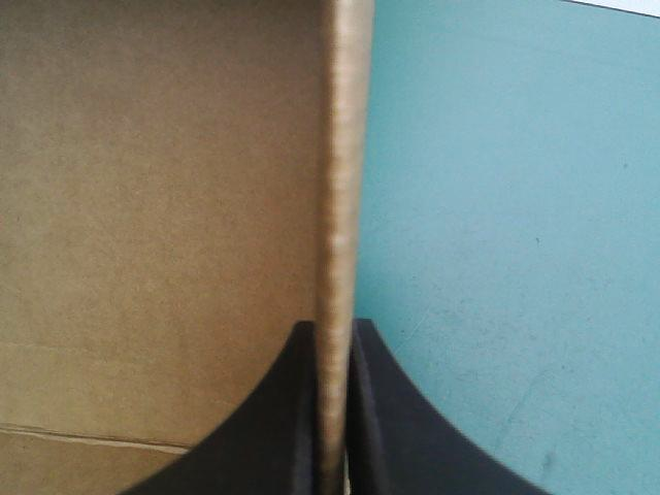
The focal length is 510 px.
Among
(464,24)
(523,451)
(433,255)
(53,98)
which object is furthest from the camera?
(464,24)

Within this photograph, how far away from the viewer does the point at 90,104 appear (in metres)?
0.178

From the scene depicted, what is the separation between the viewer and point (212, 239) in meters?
0.184

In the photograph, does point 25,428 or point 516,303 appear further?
point 516,303

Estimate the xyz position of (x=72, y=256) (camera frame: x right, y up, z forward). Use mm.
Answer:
(-95, -12, 191)

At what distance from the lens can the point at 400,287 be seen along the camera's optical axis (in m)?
0.374

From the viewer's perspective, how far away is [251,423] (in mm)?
77

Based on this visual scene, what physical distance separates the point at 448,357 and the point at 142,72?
0.272 metres

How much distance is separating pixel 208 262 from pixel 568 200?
0.292m

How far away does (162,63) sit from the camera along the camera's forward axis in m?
0.172

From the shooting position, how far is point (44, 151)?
18.2cm

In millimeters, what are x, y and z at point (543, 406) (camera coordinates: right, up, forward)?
(140, -119, 335)

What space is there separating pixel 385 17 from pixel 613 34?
0.609 ft

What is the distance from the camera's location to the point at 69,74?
17.6 cm

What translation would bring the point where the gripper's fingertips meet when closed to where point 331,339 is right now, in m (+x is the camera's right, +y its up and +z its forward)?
(-0.001, 0.011, -0.032)

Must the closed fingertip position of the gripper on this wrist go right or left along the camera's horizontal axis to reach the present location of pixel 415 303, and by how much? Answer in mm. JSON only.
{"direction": "right", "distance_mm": 61}

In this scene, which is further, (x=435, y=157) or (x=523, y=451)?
(x=435, y=157)

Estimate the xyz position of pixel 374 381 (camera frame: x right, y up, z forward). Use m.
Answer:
(0.008, -0.028, 0.091)

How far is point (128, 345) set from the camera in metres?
0.198

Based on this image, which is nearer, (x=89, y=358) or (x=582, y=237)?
(x=89, y=358)

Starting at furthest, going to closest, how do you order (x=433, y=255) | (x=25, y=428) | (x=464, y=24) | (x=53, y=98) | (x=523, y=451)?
1. (x=464, y=24)
2. (x=433, y=255)
3. (x=523, y=451)
4. (x=25, y=428)
5. (x=53, y=98)

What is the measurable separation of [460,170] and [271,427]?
0.346 meters

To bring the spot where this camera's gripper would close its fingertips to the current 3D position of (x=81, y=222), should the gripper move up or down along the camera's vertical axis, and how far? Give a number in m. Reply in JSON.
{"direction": "up", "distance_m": 0.033}

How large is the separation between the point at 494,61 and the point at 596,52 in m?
0.079

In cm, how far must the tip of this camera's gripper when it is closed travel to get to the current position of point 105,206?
11.0

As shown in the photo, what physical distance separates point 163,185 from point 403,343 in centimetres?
23.3

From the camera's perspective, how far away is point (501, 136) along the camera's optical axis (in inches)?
15.74
